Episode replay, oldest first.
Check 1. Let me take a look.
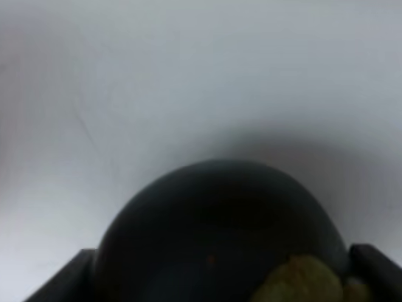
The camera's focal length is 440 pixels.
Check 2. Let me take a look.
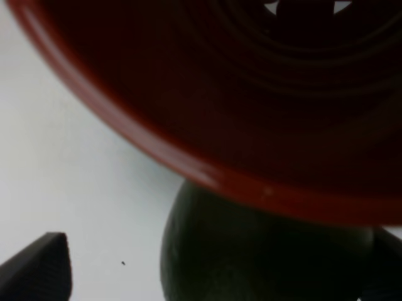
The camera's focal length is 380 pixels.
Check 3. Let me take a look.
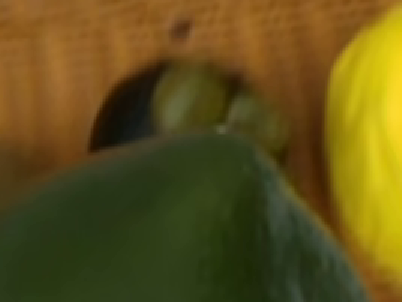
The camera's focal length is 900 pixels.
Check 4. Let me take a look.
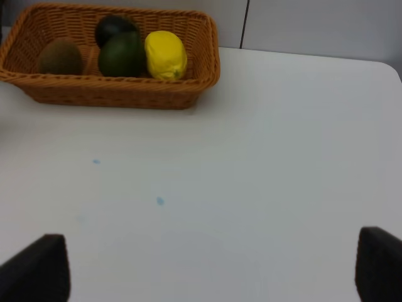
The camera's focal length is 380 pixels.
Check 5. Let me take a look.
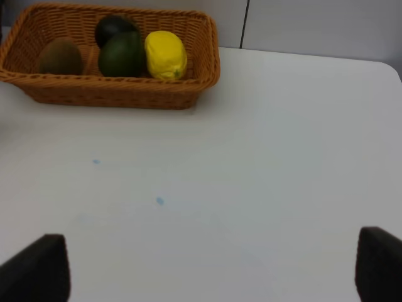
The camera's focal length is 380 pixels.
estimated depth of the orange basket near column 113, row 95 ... 52.4 cm
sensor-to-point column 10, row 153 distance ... 48.7 cm
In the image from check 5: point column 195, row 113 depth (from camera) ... 56.6 cm
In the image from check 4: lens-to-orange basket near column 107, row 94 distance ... 52.3 cm
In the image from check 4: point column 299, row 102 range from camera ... 59.9 cm
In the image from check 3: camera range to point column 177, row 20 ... 35.9 cm
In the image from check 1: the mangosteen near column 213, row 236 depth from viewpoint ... 8.7 cm
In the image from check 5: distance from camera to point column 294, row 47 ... 68.8 cm
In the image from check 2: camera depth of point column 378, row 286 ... 10.6 cm
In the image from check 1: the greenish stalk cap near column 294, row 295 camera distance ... 8.0 cm
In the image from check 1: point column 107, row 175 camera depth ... 13.9 cm
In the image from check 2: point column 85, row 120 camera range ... 14.8 cm
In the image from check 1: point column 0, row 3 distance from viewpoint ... 13.0 cm
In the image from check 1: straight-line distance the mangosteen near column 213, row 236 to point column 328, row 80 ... 6.4 cm
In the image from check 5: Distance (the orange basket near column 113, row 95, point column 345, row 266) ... 36.0 cm
